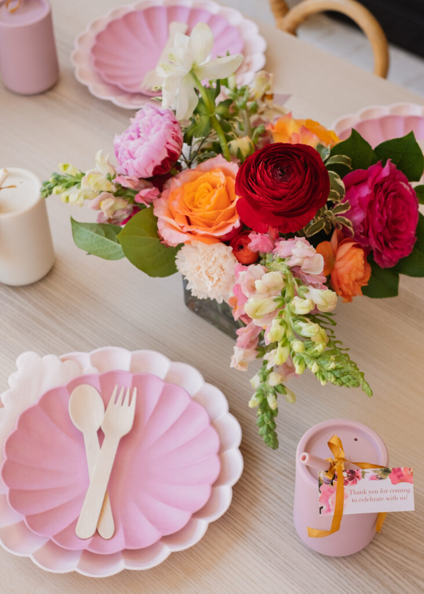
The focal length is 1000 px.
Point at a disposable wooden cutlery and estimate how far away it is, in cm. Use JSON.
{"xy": [106, 458], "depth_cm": 97.6}
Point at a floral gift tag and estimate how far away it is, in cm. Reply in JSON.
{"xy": [369, 491], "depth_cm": 85.0}
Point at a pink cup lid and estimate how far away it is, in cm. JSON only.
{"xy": [350, 441], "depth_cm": 90.2}
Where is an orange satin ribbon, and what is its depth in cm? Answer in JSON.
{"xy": [341, 488], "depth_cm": 85.0}
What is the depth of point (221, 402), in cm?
104.0
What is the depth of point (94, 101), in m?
1.404
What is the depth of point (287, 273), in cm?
86.0
